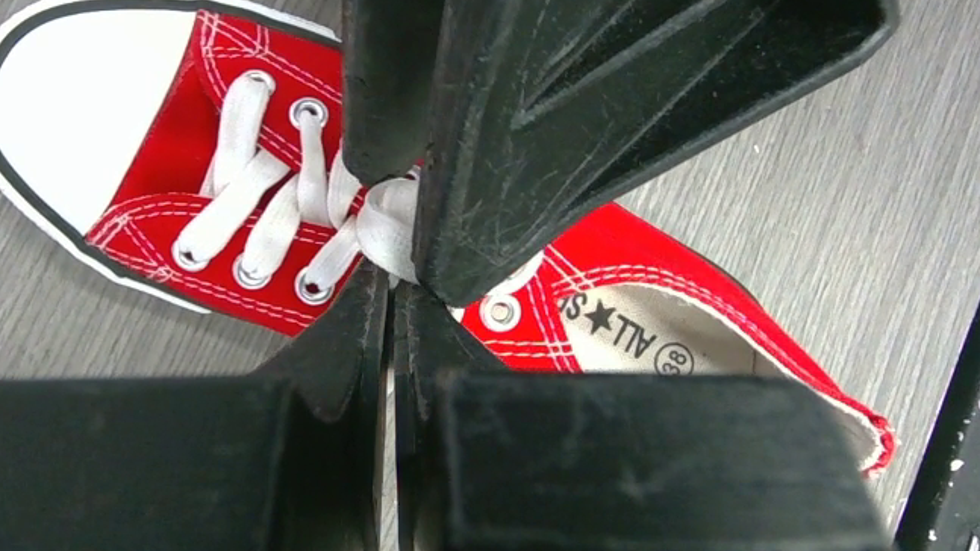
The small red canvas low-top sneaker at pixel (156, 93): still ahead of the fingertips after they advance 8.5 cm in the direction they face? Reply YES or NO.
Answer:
NO
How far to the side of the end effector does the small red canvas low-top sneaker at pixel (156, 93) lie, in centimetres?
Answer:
left: 6.0 cm
